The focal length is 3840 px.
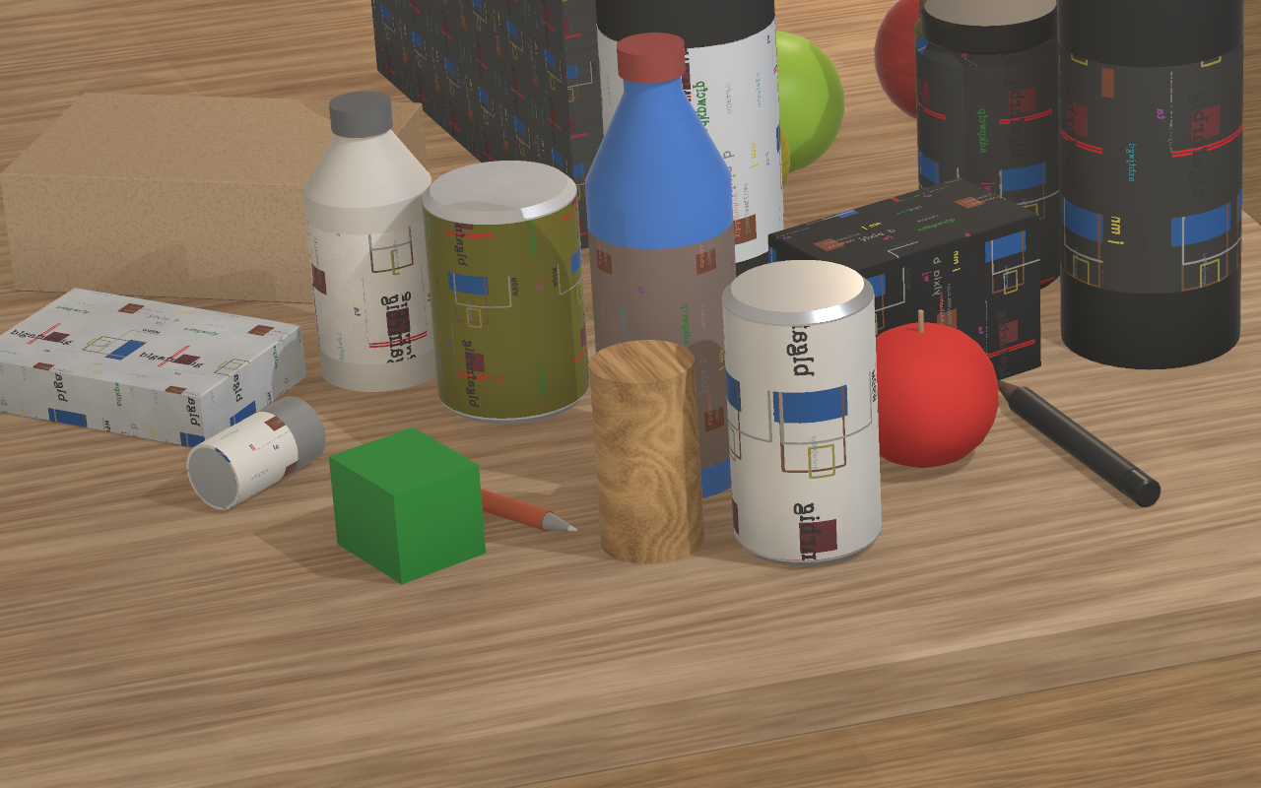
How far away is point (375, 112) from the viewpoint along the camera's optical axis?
72.64 inches

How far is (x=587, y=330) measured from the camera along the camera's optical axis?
194.0 centimetres

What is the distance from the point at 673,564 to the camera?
66.85 inches

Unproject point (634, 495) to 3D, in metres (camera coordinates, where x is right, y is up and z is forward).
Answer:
(0.002, -0.045, 1.687)

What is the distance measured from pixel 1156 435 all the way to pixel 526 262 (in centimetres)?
30.5

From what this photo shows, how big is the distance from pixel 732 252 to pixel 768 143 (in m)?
0.180

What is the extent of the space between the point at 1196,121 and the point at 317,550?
46.0cm

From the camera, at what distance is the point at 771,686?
159.9 centimetres

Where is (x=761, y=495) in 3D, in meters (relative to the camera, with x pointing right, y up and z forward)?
(0.057, -0.045, 1.678)

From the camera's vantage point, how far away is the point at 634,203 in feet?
5.565

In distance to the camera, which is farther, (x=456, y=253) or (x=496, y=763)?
(x=456, y=253)

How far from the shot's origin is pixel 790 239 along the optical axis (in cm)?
182.1

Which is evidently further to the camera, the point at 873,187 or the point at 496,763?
the point at 873,187

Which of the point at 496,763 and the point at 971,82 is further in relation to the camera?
the point at 971,82

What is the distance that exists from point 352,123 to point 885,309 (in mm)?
272

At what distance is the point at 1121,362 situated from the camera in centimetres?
186.1

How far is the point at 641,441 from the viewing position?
1.675 metres
